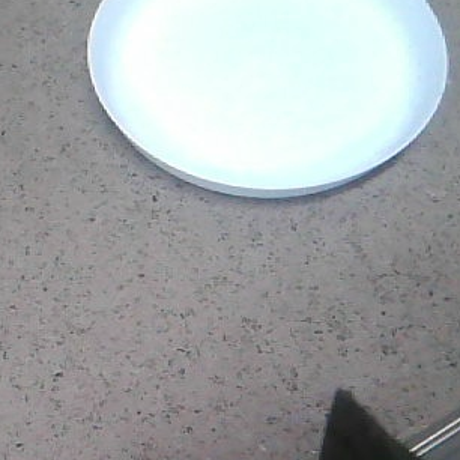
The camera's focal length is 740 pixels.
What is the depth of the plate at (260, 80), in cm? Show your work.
Actual size ≈ 17.7 cm
Opposite edges: (92, 81), (445, 81)
Apparent size = 445 - 92 = 353 px
Distance from the camera = focal length · actual size / apparent size = 740 · 17.7 / 353 = 37.1 cm
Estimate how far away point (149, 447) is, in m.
0.304
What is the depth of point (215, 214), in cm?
35.7
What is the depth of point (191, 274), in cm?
34.2
